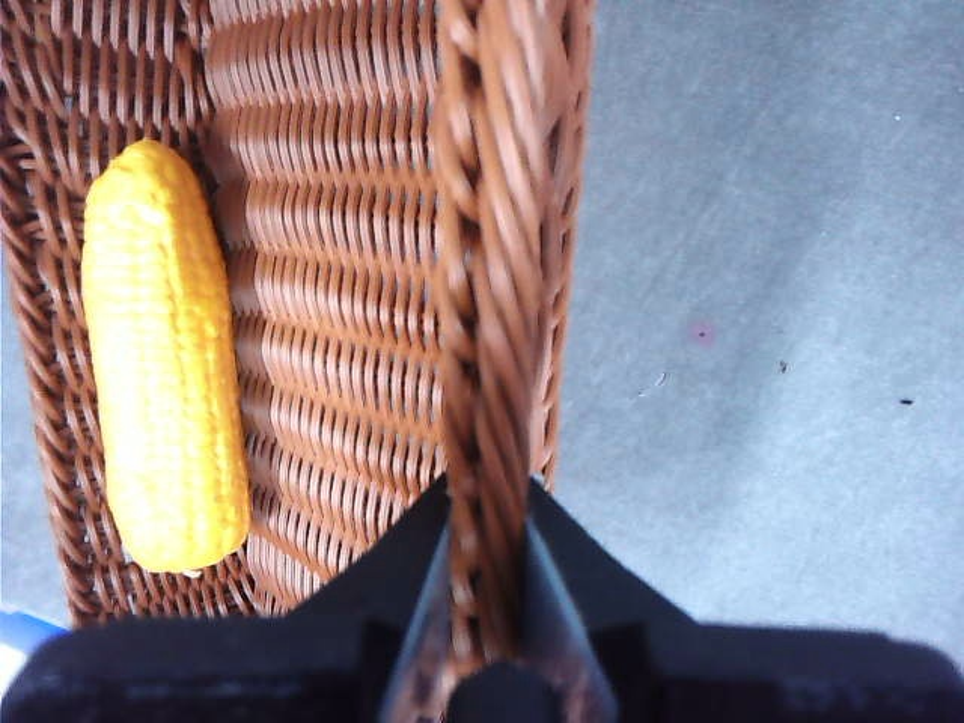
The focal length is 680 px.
(1) Give the true size of the corn along its longest axis.
Options: 14.0 centimetres | 28.0 centimetres
Solution: 14.0 centimetres
